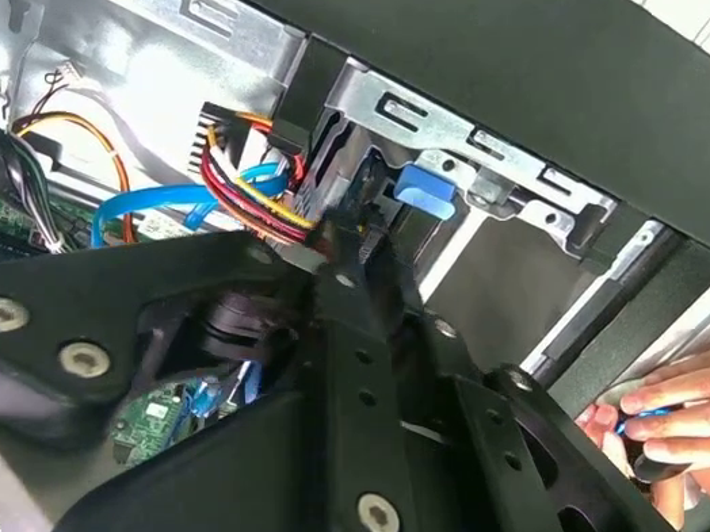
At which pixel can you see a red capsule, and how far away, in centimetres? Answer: The camera can't see the red capsule from here.
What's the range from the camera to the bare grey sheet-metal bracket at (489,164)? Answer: Roughly 13.7 cm from the viewpoint.
